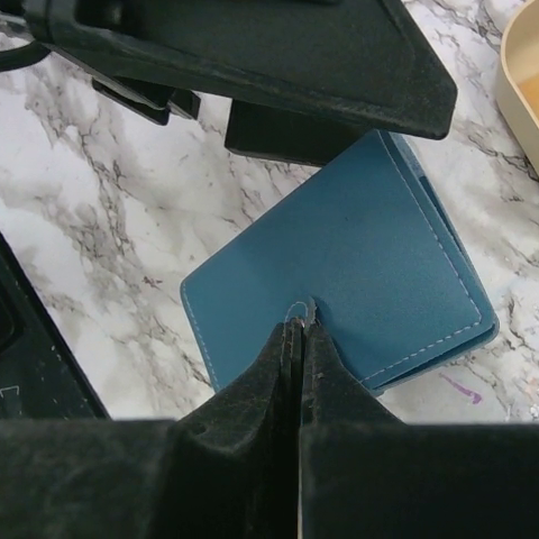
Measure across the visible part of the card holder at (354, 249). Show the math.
Real span ≈ 6.9 cm
Opposite edges: (281, 202), (374, 389)
Apparent span = √((374 - 281)² + (389 - 202)²) = 209 px
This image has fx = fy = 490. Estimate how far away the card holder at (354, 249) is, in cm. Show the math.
Distance = focal length × real span / apparent span = 490 × 6.9 / 209 = 16.2 cm
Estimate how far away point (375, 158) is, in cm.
14.8
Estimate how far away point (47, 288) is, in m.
0.347
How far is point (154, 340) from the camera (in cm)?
32.3
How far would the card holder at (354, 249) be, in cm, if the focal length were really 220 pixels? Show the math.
Distance = focal length × real span / apparent span = 220 × 6.9 / 209 = 7.3 cm
